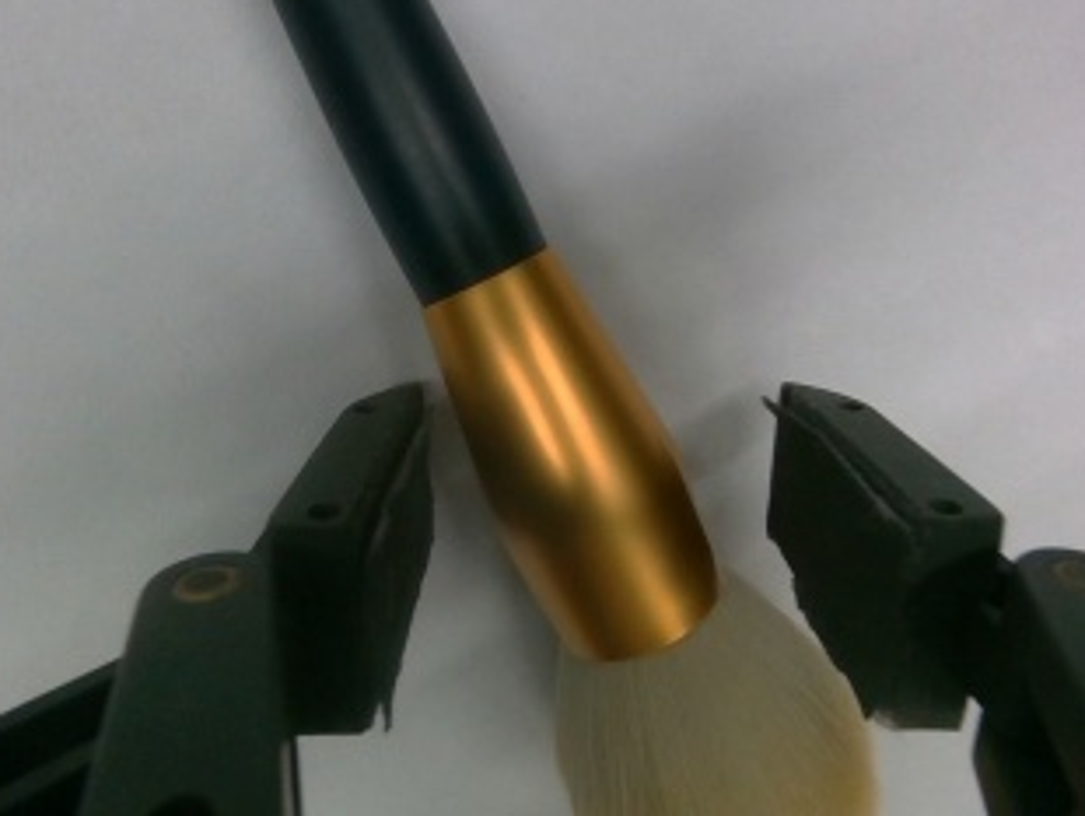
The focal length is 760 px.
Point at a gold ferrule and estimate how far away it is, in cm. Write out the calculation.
Pixel: (568, 439)
Opposite edges: (500, 273), (651, 651)
Size in pixels = √((651 - 500)² + (651 - 273)²) = 407 px
Real size ≈ 4.2 cm
Depth = focal length × real size / size in pixels = 760 × 4.2 / 407 = 7.8 cm
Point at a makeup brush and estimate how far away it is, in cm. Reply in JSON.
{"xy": [712, 723], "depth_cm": 8.2}
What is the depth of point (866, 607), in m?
0.075
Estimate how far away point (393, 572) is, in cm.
7.4
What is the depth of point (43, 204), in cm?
9.1
